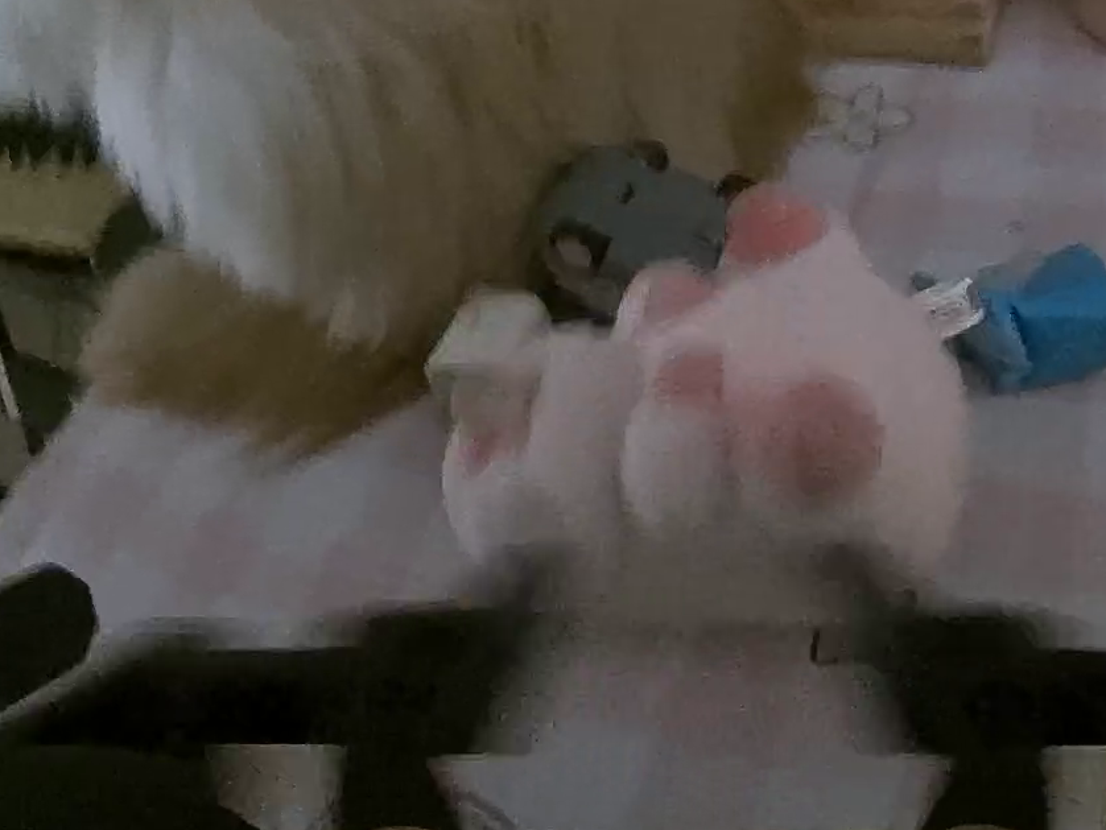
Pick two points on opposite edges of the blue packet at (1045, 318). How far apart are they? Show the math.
Actual size ≈ 3.2 cm
Edge pixels: (1030, 262), (1064, 385)
Size in the image = sqrt((1064 - 1030)^2 + (385 - 262)^2) = 128 px
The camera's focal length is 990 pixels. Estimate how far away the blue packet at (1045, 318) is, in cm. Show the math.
Depth = focal length * actual size / size in the image = 990 * 3.2 / 128 = 24.8 cm
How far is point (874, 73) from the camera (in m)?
0.351
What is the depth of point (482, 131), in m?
0.240
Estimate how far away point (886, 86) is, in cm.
34.5
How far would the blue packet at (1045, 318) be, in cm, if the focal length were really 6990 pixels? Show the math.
Depth = focal length * actual size / size in the image = 6990 * 3.2 / 128 = 174.8 cm
